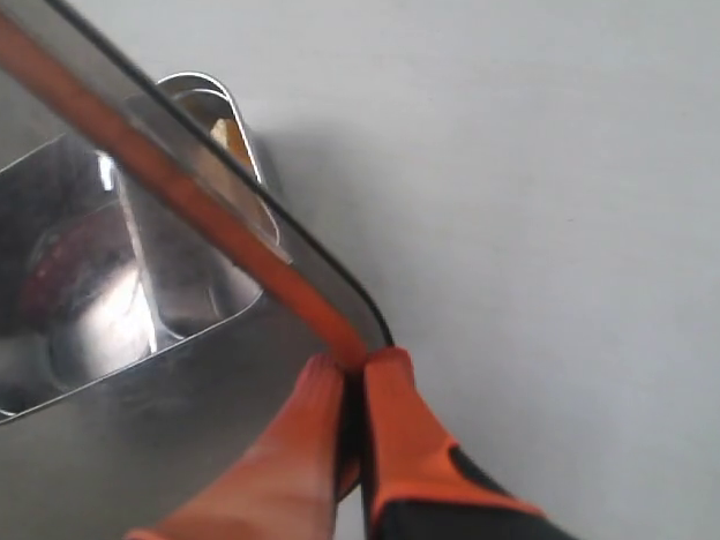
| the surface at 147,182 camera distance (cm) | 8 |
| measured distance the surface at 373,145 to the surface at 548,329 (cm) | 15 |
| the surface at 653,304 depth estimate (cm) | 29 |
